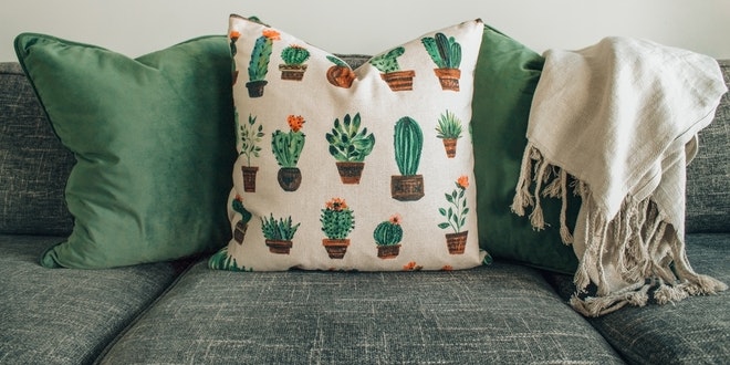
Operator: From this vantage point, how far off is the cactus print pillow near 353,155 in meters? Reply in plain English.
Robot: Estimated at 1.38 m.
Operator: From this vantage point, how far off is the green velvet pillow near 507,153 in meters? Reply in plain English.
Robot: Estimated at 1.45 m.
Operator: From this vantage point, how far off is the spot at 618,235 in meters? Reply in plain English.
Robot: Estimated at 1.38 m.
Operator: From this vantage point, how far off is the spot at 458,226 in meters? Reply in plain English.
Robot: Estimated at 1.41 m.
